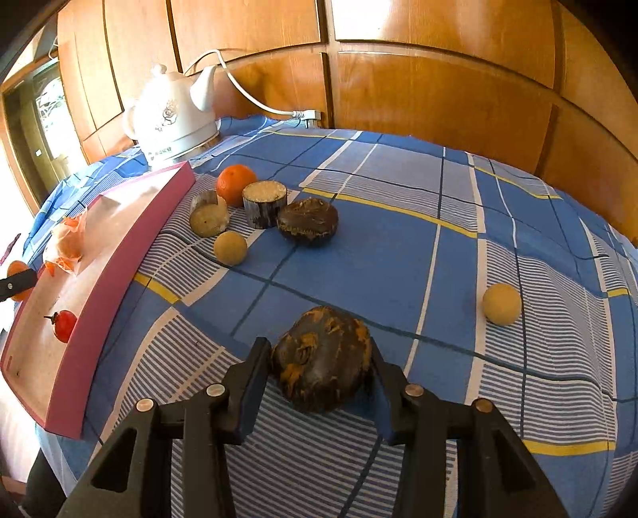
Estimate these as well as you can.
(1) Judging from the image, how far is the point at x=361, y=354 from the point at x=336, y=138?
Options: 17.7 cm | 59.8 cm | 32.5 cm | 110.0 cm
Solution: 32.5 cm
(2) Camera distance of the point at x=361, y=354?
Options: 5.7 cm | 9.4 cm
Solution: 9.4 cm
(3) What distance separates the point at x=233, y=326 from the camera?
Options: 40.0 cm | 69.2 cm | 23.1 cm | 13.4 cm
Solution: 13.4 cm
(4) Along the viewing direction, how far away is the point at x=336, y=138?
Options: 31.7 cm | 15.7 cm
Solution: 31.7 cm
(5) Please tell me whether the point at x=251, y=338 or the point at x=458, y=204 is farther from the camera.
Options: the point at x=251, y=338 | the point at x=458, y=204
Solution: the point at x=458, y=204
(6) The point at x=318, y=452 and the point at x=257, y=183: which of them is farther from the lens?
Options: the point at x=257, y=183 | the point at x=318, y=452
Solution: the point at x=257, y=183
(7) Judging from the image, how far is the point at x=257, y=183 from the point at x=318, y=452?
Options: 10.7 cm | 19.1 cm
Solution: 19.1 cm
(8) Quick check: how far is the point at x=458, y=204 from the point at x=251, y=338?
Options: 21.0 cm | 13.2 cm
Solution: 21.0 cm
